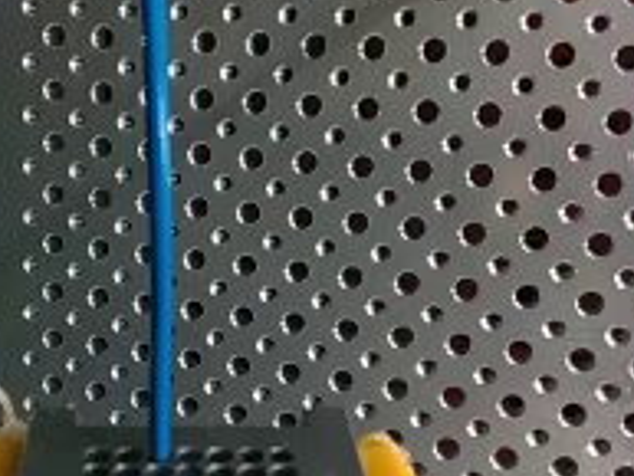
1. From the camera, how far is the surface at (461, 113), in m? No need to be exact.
Its depth is about 0.35 metres.
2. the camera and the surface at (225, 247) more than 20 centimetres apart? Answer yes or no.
Yes
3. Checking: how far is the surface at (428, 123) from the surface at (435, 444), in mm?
roughly 117 millimetres
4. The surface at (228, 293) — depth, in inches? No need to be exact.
I'd estimate 15 inches.
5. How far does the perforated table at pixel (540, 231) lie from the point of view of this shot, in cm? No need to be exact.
Close to 36 centimetres.
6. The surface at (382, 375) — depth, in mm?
370 millimetres, roughly.
